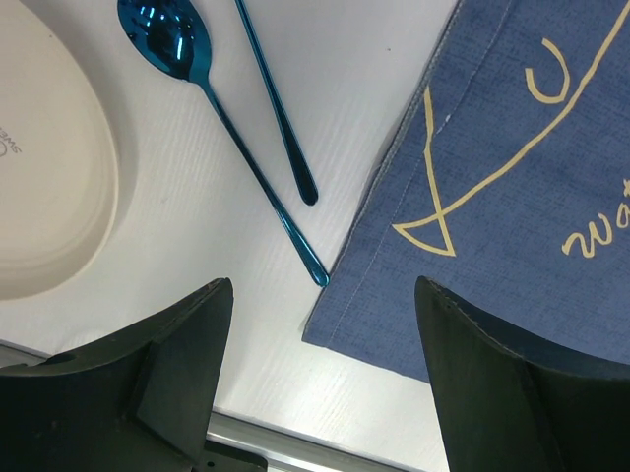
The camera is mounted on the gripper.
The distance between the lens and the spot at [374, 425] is 33.5 cm.
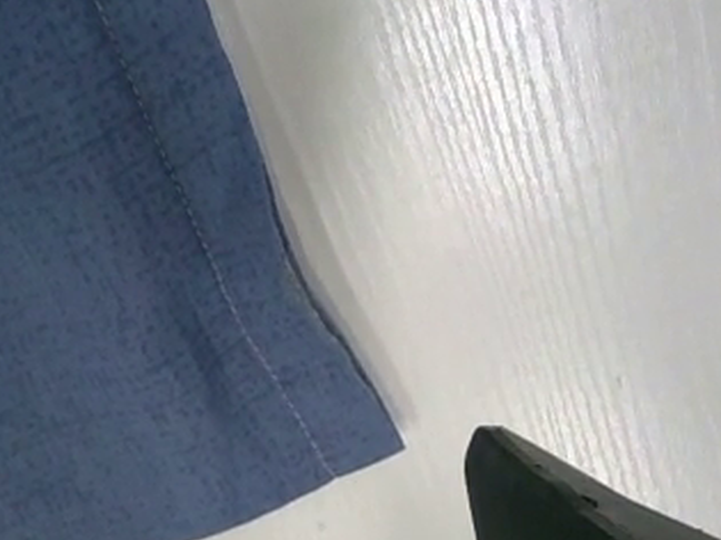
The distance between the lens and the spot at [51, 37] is 17.4 cm.
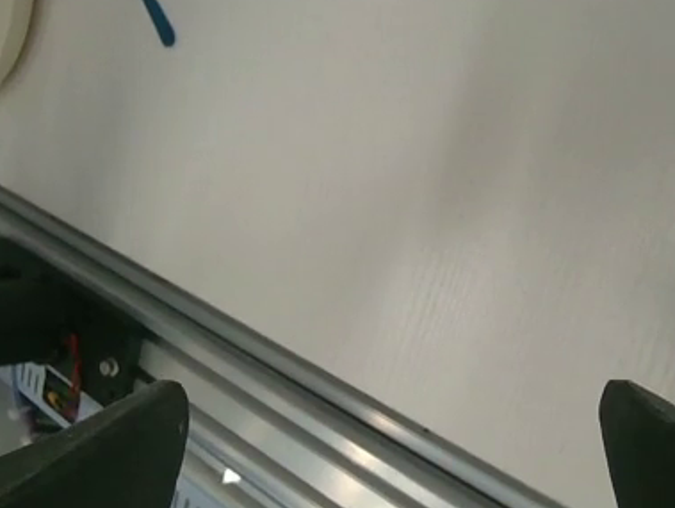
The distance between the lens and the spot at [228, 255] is 43.9 cm.
